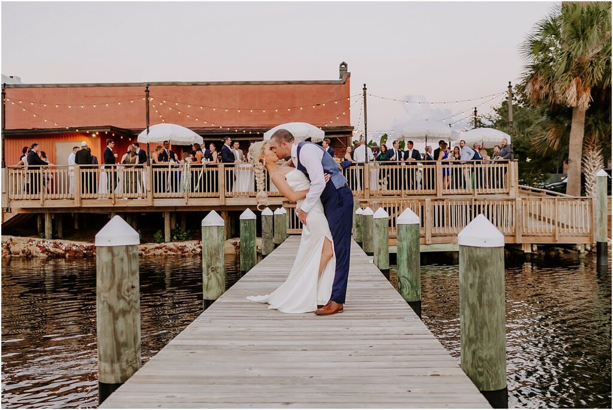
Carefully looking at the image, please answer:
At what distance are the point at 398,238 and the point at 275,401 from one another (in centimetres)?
444

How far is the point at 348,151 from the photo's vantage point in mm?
21062

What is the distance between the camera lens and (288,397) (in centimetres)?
350

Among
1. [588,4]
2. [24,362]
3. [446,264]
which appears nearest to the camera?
[24,362]

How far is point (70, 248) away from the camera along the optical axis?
20844mm

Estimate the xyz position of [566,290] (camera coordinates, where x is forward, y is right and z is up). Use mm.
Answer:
(13133, 5537, -1820)

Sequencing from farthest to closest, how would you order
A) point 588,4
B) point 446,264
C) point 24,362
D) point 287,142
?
1. point 588,4
2. point 446,264
3. point 24,362
4. point 287,142

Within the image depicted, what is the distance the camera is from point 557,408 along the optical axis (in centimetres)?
652

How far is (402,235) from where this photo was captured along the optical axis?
752 centimetres

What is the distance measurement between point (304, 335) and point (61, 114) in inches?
966

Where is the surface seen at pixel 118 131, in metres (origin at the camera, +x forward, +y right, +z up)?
(25.41, -7.75, 3.03)

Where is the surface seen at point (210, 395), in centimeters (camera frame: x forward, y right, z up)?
(354, -55, -110)

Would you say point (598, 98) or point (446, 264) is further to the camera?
point (598, 98)

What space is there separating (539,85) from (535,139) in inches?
145

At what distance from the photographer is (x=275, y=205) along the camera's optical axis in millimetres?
21438

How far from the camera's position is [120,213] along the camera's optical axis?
22328mm

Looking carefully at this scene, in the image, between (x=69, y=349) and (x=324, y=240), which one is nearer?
(x=324, y=240)

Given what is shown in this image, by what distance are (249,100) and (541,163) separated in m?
16.7

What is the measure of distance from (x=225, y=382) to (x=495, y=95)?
22.6 meters

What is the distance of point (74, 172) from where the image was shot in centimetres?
1994

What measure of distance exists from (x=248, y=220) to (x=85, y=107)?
62.4ft

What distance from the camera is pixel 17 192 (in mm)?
20562

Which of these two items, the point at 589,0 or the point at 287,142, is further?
the point at 589,0
